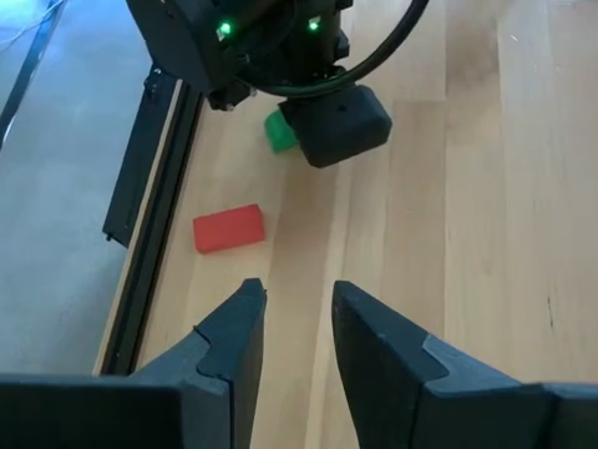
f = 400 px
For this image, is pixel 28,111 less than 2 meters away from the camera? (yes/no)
Yes
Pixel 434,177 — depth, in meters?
Maybe 0.365 meters.
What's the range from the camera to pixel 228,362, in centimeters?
6.2 centimeters or so.
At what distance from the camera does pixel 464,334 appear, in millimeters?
313 millimeters or so.
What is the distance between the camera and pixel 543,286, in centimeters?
About 32.1 centimeters from the camera.
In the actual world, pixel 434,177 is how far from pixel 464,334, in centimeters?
Roughly 13.4 centimeters.
